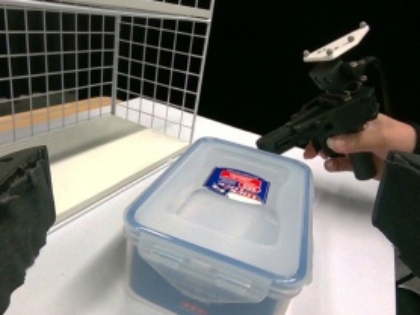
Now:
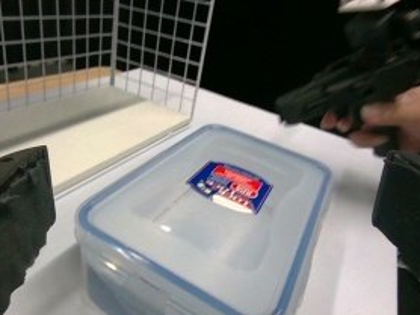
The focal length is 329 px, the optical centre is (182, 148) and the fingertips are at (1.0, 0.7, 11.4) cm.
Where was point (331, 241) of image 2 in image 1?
[319, 239]
